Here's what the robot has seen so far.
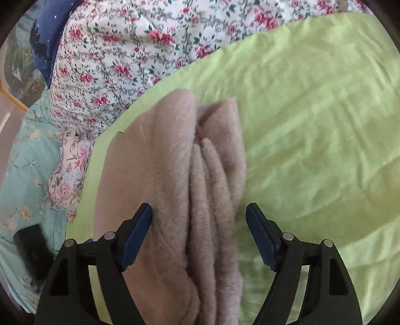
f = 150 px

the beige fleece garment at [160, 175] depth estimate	11.8 cm
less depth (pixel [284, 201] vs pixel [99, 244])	pixel [99, 244]
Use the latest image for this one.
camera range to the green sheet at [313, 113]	10.1 cm
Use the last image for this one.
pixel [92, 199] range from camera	40.0 cm
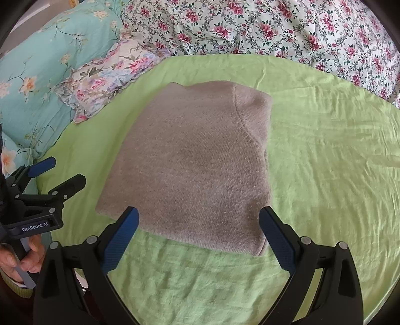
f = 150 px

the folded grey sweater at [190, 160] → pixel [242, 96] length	14.8 cm
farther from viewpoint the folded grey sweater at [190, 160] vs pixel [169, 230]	the folded grey sweater at [190, 160]
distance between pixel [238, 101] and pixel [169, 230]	21.4 cm
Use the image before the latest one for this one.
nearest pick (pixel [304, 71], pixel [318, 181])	pixel [318, 181]
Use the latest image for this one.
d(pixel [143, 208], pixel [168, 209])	3.3 cm
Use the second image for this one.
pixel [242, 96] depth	23.5 cm
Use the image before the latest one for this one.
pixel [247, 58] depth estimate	17.9 cm
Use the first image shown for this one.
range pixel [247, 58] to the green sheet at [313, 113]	13.9 cm
